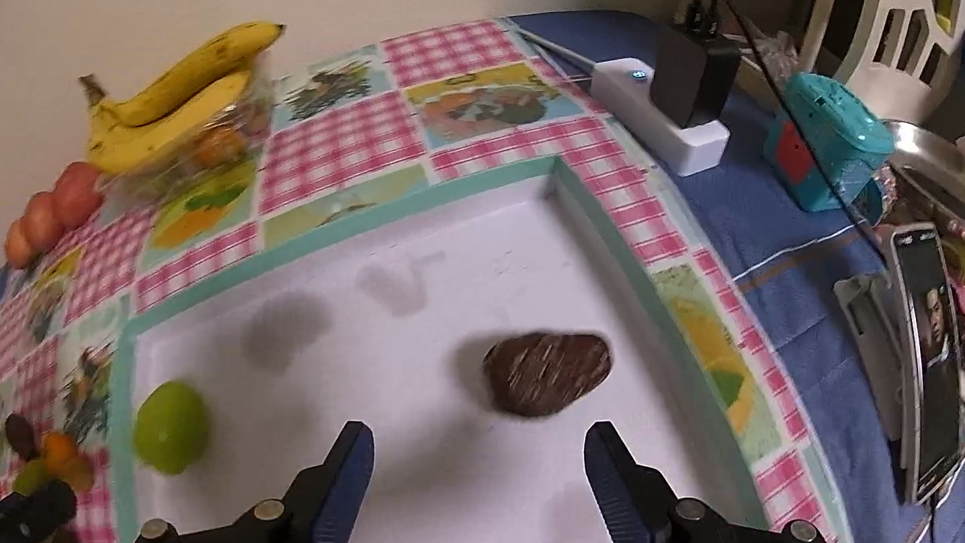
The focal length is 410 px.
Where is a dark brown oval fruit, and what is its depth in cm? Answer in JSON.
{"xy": [547, 374], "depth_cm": 15.7}
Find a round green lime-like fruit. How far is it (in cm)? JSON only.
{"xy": [171, 428], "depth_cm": 15.6}
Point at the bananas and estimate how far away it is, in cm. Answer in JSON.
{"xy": [169, 97], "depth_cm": 24.8}
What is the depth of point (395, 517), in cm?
16.3
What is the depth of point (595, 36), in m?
0.350
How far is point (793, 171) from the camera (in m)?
0.221
